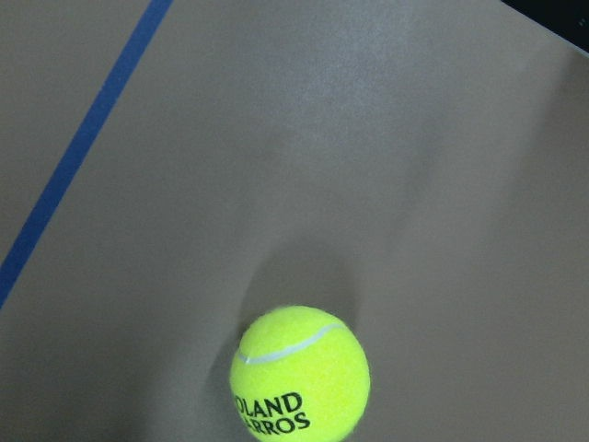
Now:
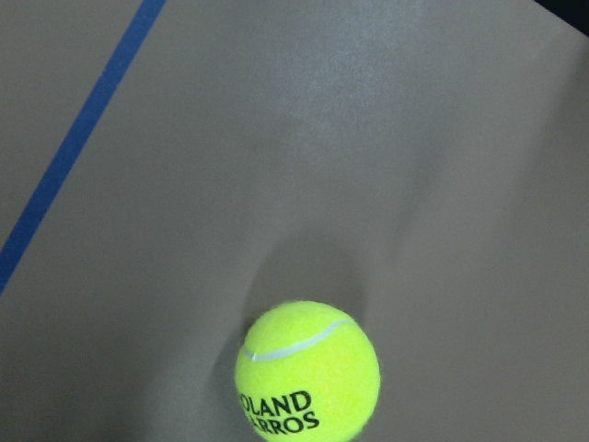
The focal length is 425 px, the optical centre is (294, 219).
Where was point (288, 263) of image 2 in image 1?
[283, 266]
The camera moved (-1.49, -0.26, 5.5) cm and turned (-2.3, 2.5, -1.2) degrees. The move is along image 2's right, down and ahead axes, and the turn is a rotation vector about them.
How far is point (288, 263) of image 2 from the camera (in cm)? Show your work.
Match in image 1: (283, 266)
Lens distortion: small
Without the rotation = (283, 266) rotated by (2.3, -2.5, 1.2) degrees = (264, 248)
Disparity in x = 264 - 288 = -24 px
Pixels from centre = 264 - 294 = -30 px
Depth = (focal length * move right - pixels from centre * move ahead) / disparity = (425 * (-1.49) - (-30) * 5.5) / (-24) = (-633.25 - (-165)) / (-24) = -468.25 / (-24) = 19.5 cm
